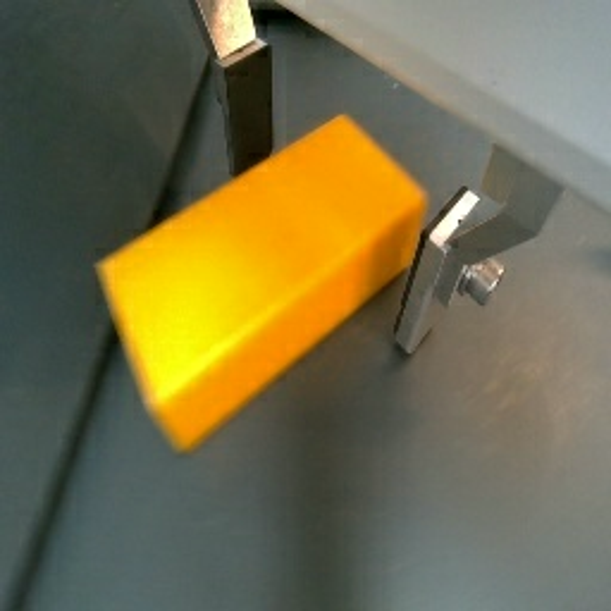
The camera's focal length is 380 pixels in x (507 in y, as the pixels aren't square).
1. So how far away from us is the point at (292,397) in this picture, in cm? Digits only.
13
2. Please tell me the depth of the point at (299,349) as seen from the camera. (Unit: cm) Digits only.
13
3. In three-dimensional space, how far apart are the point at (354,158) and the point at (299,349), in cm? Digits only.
5
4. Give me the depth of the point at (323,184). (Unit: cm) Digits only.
13
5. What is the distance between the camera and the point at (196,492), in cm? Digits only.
12
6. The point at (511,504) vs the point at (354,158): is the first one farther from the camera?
no
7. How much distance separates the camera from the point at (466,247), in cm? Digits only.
10
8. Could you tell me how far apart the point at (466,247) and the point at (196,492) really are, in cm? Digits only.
10
